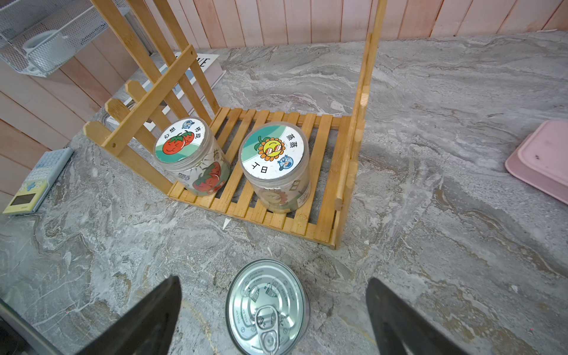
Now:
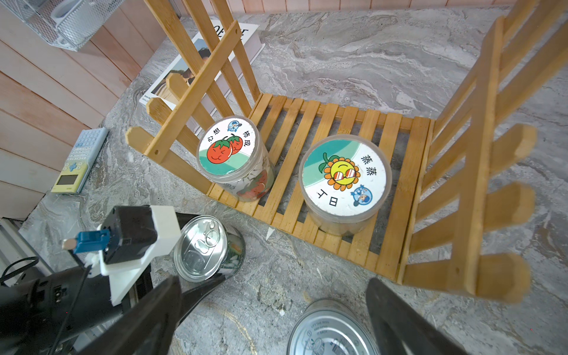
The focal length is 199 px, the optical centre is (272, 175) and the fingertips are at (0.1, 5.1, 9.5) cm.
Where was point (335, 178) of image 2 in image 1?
[266, 152]
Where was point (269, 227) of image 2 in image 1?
[225, 217]
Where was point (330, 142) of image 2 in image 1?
[264, 128]
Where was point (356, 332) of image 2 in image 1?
[285, 274]
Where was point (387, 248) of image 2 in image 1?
[322, 218]
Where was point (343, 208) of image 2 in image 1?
[271, 173]
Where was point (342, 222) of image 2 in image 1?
[273, 187]
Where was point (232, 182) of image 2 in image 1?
[185, 171]
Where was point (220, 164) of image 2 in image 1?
[174, 154]
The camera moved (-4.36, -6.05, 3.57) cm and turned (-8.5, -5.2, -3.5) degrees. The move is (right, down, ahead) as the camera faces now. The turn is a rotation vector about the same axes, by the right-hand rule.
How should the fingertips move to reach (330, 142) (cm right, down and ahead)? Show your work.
Match in image 1: (264, 128)
Lens distortion: small
With the camera's turn undone = (264, 128) rotated by (8.5, 5.2, 3.5) degrees = (286, 96)
Disparity in y = 96 - 142 = -46 px
Pixels from centre = 96 - 175 = -79 px
Depth = (focal length · move down - pixels from centre · move ahead) / disparity = (199 · (-6.05) - (-79) · 3.57) / (-46) = (-1203.95 - (-282.03)) / (-46) = -921.92 / (-46) = 20.0 cm
Right of the camera ≈ 5.8 cm
Down from the camera ≈ -3.1 cm
Offset = (right, down, depth) - fingertips = (5.8, -3.1, 20.0) - (0.1, 5.1, 9.5) = (5.7, -8.2, 10.5) cm
Between the fingers? no
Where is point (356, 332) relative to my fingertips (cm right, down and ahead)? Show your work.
Match in image 1: (285, 274)
Lens distortion: small
With the camera's turn undone = (285, 274) rotated by (8.5, 5.2, 3.5) degrees = (297, 241)
Disparity in y = 241 - 332 = -91 px
Pixels from centre = 241 - 175 = 66 px
Depth = (focal length · move down - pixels from centre · move ahead) / disparity = (199 · (-6.05) - 66 · 3.57) / (-91) = (-1203.95 - 235.62) / (-91) = -1439.57 / (-91) = 15.8 cm
Right of the camera ≈ 6.8 cm
Down from the camera ≈ 11.7 cm
Offset = (right, down, depth) - fingertips = (6.8, 11.7, 15.8) - (0.1, 5.1, 9.5) = (6.7, 6.6, 6.3) cm
Between the fingers? no
